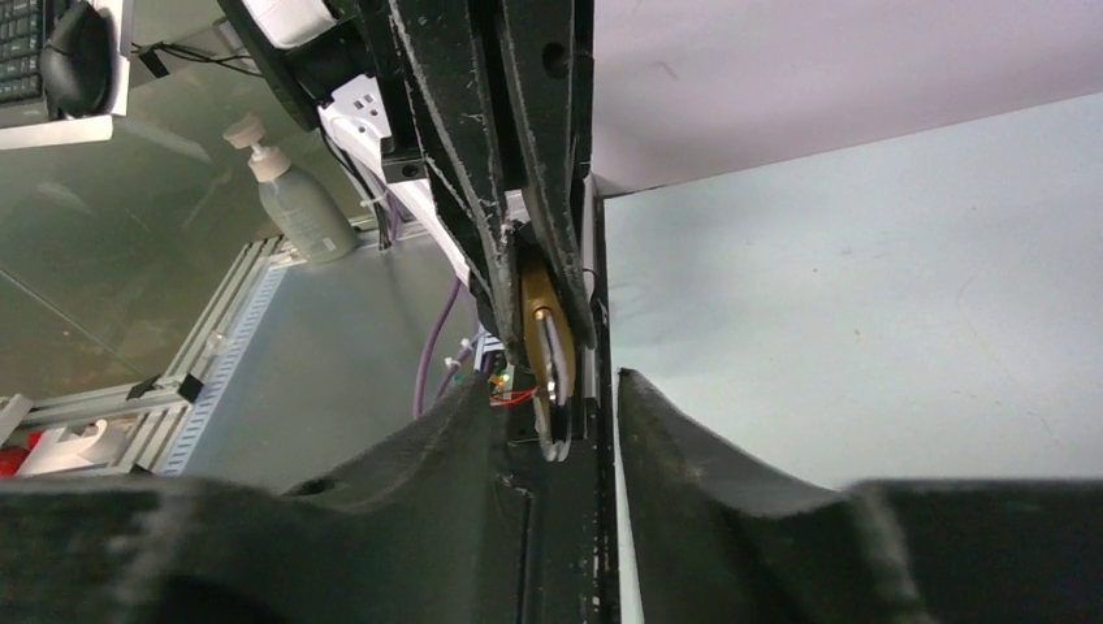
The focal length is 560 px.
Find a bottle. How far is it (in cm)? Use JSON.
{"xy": [301, 207], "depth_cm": 73.4}
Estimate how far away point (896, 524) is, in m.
0.033
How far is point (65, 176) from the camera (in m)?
1.569
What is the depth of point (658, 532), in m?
0.085
